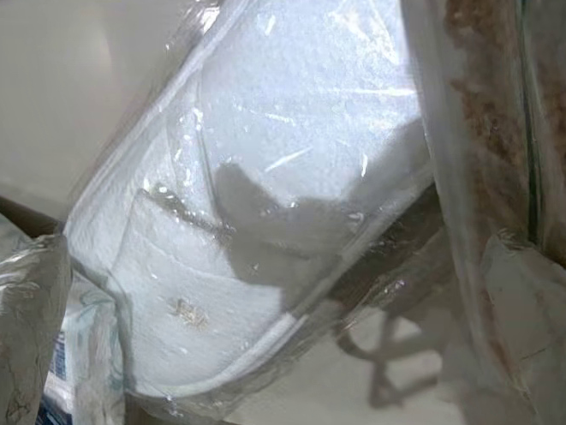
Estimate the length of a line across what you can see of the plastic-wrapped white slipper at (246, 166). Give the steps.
True span: about 9.6 cm
Endpoints: (164, 91), (352, 263)
Span in the image = sqrt((352 - 164)^2 + (263 - 91)^2) = 255 px
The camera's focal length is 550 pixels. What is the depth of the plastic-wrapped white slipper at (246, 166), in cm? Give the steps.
Depth = focal length * true span / span in the image = 550 * 9.6 / 255 = 20.7 cm
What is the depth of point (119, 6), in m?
0.232
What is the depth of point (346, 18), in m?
0.158
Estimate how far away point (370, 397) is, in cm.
26.1
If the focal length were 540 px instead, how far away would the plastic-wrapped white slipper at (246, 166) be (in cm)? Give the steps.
Depth = focal length * true span / span in the image = 540 * 9.6 / 255 = 20.3 cm
